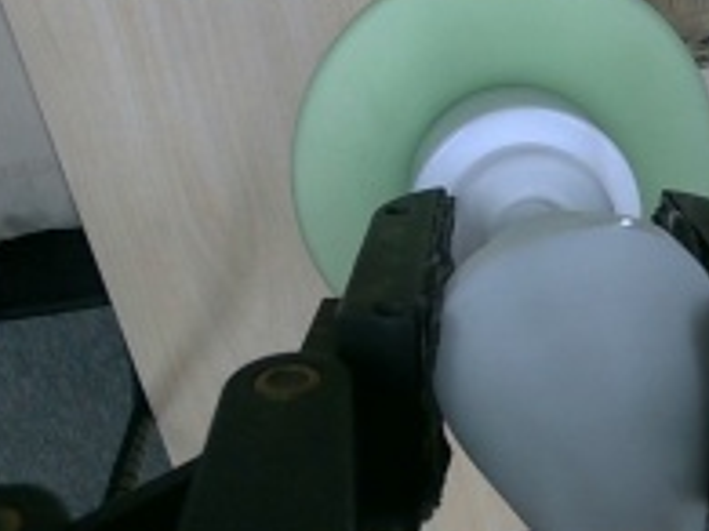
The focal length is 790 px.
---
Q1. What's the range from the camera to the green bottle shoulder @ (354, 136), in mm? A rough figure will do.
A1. Around 175mm

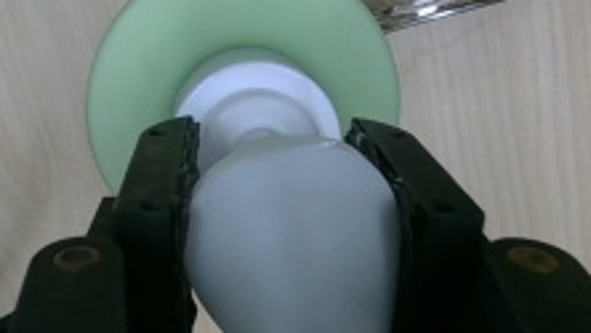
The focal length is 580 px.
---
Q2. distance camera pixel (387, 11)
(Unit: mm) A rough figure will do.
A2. Around 292mm

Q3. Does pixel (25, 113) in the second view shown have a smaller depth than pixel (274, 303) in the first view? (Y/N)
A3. Y

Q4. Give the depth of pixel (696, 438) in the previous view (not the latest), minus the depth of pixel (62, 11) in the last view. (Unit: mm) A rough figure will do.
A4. -214mm

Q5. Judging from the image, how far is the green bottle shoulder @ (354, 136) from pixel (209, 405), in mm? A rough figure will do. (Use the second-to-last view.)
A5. Around 239mm

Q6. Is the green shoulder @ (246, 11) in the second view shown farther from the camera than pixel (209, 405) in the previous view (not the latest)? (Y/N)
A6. N

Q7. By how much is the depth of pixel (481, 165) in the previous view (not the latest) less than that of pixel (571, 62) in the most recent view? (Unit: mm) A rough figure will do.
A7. 217mm

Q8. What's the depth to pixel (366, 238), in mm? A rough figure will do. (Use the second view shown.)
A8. Around 85mm

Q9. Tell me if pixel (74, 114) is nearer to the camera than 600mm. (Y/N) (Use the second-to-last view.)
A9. Y

